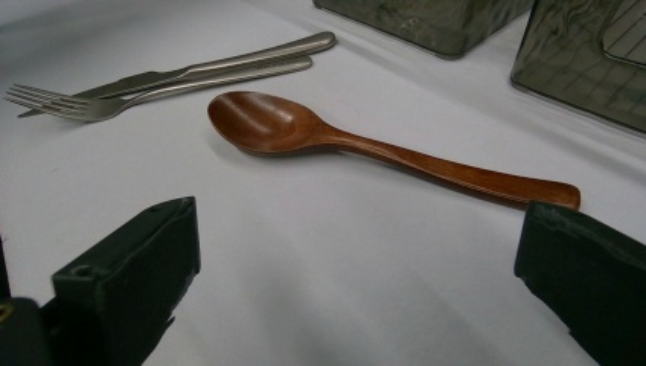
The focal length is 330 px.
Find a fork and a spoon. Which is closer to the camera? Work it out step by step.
Fork: pixel (115, 104), depth: about 22.5 cm
Spoon: pixel (366, 144), depth: about 15.9 cm
Comparison: 15.9 < 22.5
Answer: spoon
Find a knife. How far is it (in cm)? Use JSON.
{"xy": [244, 60], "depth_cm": 23.4}
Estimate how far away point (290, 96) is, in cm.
20.7
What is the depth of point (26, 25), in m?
0.348
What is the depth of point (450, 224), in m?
0.136
